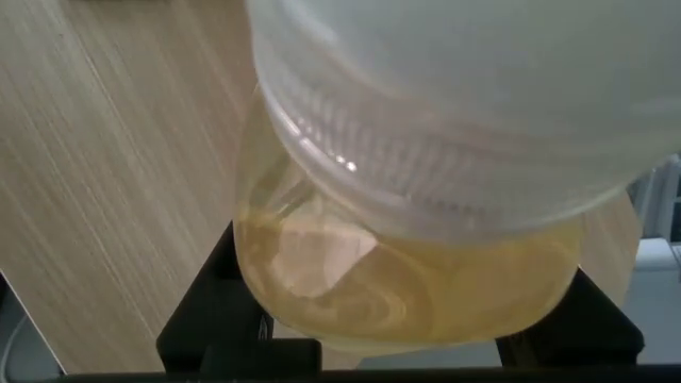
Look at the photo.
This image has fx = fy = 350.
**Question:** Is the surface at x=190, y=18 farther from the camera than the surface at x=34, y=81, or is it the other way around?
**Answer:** the surface at x=190, y=18

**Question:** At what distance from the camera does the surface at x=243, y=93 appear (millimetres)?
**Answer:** about 455 millimetres

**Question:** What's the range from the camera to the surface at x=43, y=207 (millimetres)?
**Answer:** about 306 millimetres

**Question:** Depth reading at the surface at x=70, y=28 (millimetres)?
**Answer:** about 351 millimetres

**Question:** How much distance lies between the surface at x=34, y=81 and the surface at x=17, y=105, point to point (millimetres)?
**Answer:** about 29 millimetres

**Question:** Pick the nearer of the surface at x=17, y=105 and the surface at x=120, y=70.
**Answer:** the surface at x=17, y=105

